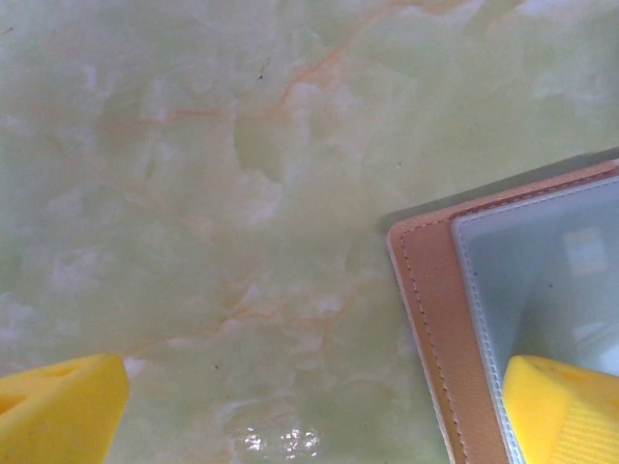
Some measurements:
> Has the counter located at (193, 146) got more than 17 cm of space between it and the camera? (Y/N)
N
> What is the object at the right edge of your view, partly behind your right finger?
It is a flat, brown leather-like item with stitched edges and a clear, shiny panel on top.
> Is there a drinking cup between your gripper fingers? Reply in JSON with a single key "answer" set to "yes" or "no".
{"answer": "no"}
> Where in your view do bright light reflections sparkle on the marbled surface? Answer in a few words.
Near the bottom centre
